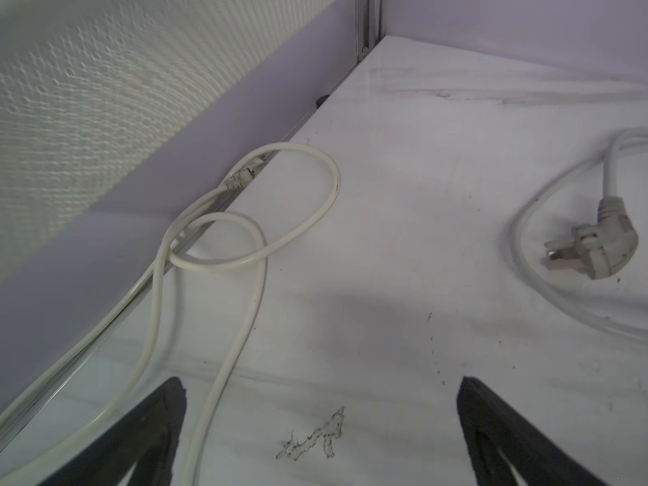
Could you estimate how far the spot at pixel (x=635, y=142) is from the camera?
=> 23.4 centimetres
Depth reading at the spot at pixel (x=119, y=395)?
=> 20.0 centimetres
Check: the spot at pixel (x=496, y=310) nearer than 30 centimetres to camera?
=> Yes
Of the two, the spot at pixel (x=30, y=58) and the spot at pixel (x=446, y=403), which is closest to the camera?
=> The spot at pixel (x=30, y=58)
